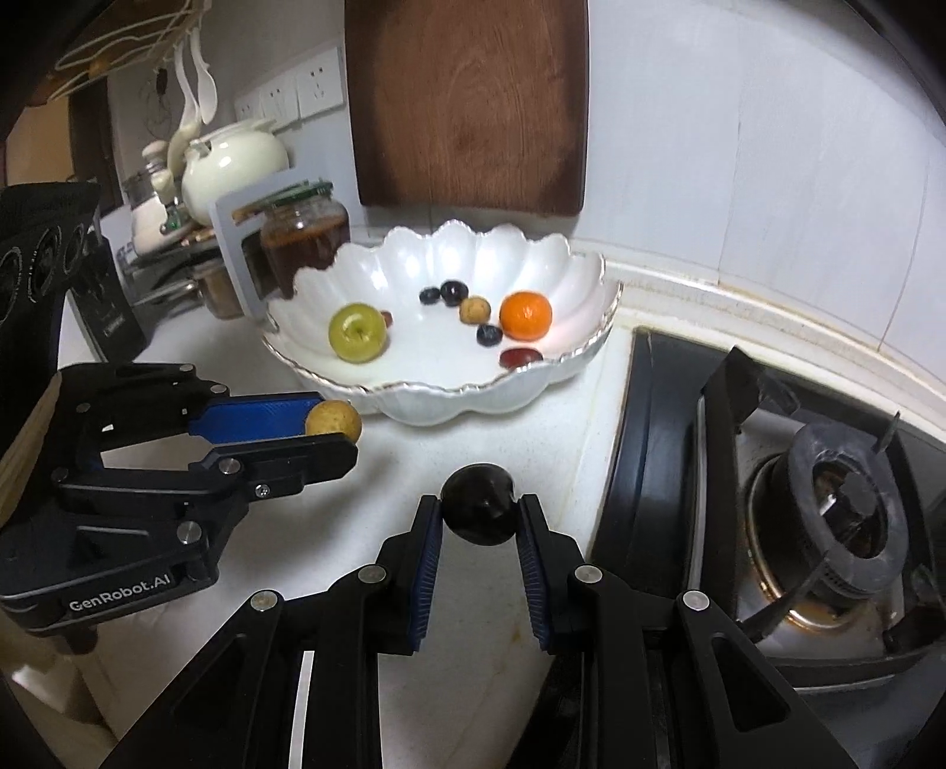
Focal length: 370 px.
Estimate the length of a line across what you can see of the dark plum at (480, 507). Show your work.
Physical span ≈ 2.8 cm
Opposite edges: (480, 463), (480, 545)
Span in pixels = 545 − 463 = 82 px
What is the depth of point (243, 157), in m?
0.30
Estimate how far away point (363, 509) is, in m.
0.20
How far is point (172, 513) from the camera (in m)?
0.07
